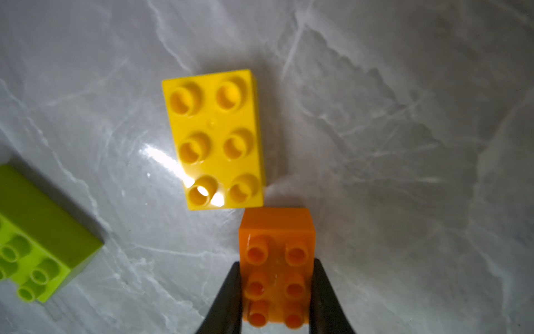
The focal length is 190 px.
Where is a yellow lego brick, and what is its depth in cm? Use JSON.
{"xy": [212, 102], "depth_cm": 6.6}
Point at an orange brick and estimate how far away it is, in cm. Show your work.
Location: (277, 231)
Edges: (240, 267), (312, 268)
Span in the image = √((312 - 240)² + (268 - 267)²) = 72 px
Real span ≈ 3.1 cm
Depth = focal length × real span / span in the image = 190 × 3.1 / 72 = 8.2 cm
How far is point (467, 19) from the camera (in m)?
0.071
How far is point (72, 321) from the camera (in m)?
0.131
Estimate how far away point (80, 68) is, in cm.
8.5
